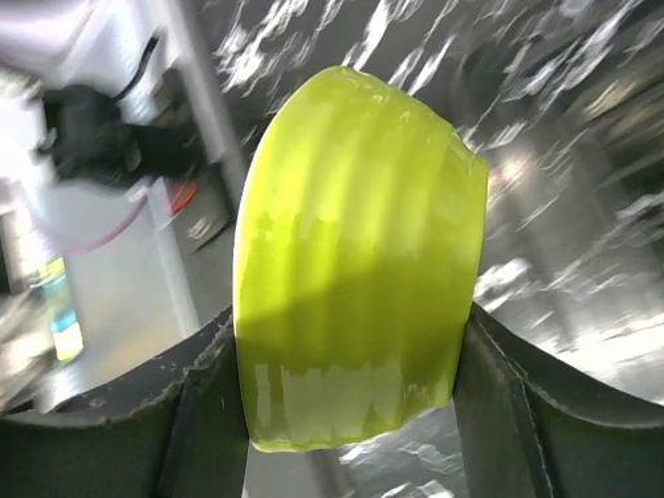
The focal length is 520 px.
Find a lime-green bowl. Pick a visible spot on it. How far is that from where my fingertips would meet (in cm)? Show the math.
Where the fingertips would meet: pixel (355, 306), depth ≈ 14.9 cm
Lime-green bowl: pixel (363, 207), depth ≈ 10.5 cm
Ahead = object depth - fingertip depth = 10.5 - 14.9 = -4.4 cm
Right of the fingertips ≈ 0.2 cm
Down from the fingertips ≈ -2.6 cm
Total distance = √(ahead² + right² + down²) = √((-4.4)² + 0.2² + (-2.6)²) = 5.1 cm
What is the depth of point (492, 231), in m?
0.347
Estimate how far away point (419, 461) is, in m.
0.386
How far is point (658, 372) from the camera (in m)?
0.288
